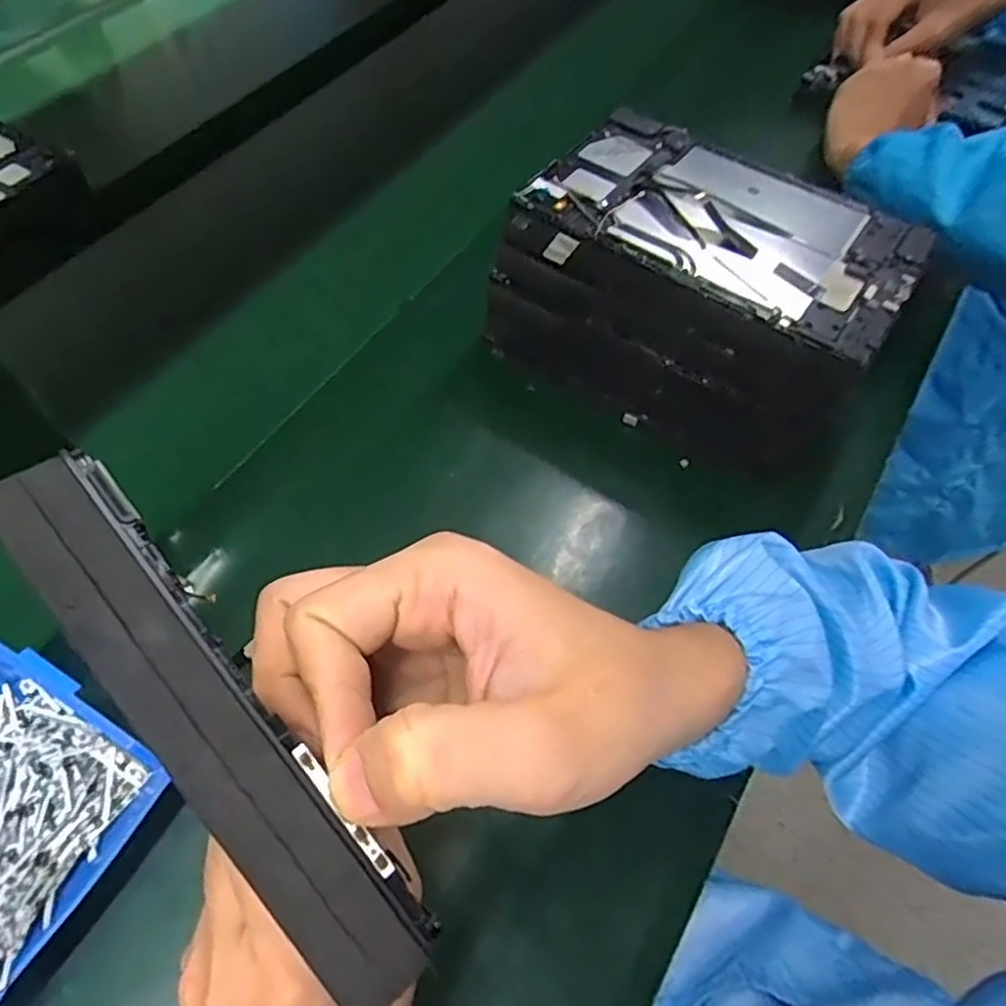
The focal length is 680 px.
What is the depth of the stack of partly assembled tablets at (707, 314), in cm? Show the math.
Edge pixels: (510, 200), (875, 357)
Actual size ≈ 29.1 cm
Size in pixels = √((875 - 510)² + (357 - 200)²) = 397 px
Distance from the camera = focal length × actual size / size in pixels = 680 × 29.1 / 397 = 49.8 cm
